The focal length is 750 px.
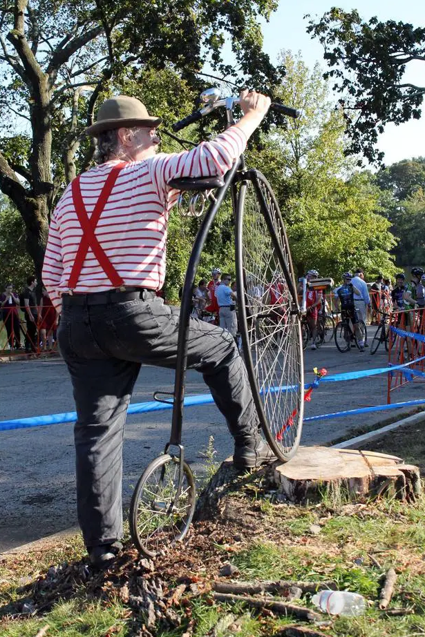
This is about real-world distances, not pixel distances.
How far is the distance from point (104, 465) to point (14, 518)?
6.94 ft

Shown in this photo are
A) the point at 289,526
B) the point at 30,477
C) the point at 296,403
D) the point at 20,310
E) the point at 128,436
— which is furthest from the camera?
the point at 20,310

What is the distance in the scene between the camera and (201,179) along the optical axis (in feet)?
10.2

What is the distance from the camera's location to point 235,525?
3.55 metres

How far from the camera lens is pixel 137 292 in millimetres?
3226

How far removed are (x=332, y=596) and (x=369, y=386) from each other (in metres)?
9.02

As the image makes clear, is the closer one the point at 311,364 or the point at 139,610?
the point at 139,610

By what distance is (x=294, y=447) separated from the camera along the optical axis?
4.09 meters

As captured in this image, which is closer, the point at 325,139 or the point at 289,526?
the point at 289,526

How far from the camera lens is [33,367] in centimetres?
1766

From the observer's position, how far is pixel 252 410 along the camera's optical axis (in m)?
3.83

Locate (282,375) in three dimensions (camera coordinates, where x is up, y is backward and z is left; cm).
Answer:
(-33, -439, -41)

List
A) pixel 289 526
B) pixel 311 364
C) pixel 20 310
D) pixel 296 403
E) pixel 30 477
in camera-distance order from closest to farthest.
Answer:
1. pixel 289 526
2. pixel 296 403
3. pixel 30 477
4. pixel 311 364
5. pixel 20 310

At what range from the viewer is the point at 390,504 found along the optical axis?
378 centimetres

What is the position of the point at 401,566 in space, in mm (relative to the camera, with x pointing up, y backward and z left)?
(-1004, -3046, -761)

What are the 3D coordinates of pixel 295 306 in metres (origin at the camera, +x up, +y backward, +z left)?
(0.07, -4.32, -0.48)

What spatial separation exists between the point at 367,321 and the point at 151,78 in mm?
15297

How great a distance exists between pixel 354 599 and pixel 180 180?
5.79 ft

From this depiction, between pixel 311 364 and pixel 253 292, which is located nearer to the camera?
pixel 253 292

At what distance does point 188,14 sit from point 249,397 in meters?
20.5

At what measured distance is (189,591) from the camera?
2931mm

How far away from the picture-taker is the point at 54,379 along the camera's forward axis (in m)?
14.7

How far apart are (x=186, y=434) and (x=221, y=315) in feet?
39.0
